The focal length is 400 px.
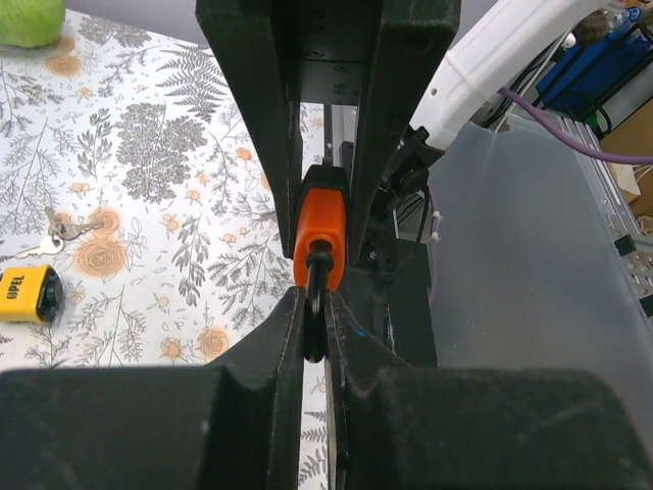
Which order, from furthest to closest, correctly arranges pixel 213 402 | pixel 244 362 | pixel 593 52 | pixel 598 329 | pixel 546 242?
pixel 593 52 > pixel 546 242 > pixel 598 329 > pixel 244 362 > pixel 213 402

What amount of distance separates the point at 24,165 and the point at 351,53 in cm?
41.9

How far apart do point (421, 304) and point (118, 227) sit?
349mm

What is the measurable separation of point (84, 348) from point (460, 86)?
415 millimetres

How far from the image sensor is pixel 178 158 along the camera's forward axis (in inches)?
18.82

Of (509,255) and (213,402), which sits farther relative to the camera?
(509,255)

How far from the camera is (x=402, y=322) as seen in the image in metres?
0.460

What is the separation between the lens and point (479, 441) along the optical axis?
30mm

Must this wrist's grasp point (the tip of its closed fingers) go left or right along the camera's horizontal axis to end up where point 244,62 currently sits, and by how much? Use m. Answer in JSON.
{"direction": "left", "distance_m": 0.022}

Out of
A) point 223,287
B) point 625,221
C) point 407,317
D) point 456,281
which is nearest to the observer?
point 223,287

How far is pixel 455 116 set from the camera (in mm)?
386

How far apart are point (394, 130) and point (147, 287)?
325 mm

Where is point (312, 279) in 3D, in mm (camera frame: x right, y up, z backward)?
(-2, -11, -140)

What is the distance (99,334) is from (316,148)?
13.91 inches

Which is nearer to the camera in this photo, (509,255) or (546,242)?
(509,255)

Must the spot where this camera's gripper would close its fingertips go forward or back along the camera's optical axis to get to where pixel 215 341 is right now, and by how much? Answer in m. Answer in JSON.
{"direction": "forward", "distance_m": 0.237}

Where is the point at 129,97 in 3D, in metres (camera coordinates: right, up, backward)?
(-0.239, 0.191, -0.501)

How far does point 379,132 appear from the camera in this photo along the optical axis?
145 millimetres

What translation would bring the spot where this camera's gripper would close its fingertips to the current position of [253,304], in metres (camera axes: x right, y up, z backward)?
(-0.066, -0.040, -0.267)

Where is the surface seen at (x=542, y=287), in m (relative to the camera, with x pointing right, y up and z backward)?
(0.318, -0.055, -0.564)

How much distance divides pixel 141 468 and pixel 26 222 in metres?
0.452

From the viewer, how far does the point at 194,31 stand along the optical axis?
0.603 meters

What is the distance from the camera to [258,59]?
0.122 metres

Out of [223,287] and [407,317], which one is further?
[407,317]

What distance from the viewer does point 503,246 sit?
0.580 meters

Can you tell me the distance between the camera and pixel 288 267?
0.451 meters

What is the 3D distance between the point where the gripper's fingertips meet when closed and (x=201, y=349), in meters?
0.265
